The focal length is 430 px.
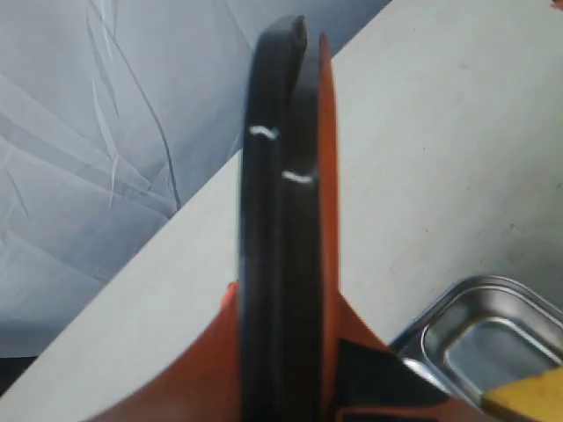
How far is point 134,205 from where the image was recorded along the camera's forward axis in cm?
64.0

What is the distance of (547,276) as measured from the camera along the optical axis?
36.5 centimetres

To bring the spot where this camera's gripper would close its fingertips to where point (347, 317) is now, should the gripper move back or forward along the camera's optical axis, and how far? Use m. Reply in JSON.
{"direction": "back", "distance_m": 0.029}

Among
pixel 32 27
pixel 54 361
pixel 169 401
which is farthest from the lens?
pixel 54 361

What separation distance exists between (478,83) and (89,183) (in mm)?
505

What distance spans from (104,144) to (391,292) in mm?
404

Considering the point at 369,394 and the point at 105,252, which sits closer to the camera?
the point at 369,394

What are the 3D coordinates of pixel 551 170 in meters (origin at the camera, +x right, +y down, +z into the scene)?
(0.258, -0.019, 0.416)

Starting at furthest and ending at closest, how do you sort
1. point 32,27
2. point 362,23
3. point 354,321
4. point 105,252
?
point 362,23 > point 105,252 > point 32,27 > point 354,321

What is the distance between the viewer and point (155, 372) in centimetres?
45.9

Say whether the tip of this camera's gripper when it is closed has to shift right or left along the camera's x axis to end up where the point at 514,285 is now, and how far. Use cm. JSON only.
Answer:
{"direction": "right", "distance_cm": 16.7}

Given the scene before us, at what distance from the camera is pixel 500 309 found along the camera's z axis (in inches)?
13.68

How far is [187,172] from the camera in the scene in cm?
67.4

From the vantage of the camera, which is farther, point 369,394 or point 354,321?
point 354,321

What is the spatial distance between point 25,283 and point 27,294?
1.9 centimetres

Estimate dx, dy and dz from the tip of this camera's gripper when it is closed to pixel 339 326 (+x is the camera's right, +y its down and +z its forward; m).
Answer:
(0.010, -0.005, -0.033)

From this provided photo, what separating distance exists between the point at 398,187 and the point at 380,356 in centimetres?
40.9

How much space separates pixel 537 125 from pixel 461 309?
8.90 inches

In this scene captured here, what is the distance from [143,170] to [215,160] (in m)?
0.118

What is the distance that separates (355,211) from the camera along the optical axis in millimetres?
472

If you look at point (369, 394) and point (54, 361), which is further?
point (54, 361)

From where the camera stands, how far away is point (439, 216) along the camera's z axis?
1.419 feet

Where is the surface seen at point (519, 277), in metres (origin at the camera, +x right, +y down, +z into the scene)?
(0.204, 0.074, 0.373)

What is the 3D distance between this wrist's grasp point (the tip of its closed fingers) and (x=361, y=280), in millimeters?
320

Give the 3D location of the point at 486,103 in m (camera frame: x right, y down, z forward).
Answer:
(0.231, -0.098, 0.490)

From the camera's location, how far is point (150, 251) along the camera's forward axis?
1.833 ft

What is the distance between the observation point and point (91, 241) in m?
0.617
